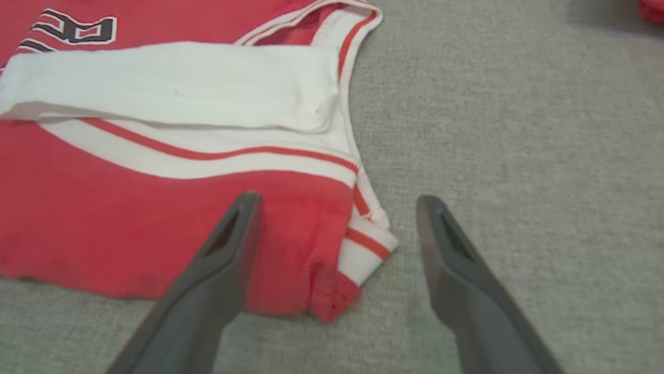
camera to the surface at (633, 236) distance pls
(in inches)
~4.6 inches
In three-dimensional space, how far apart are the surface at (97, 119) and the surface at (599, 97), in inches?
~7.8 inches
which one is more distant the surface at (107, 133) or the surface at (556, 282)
the surface at (107, 133)
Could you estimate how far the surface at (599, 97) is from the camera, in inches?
~6.0 inches
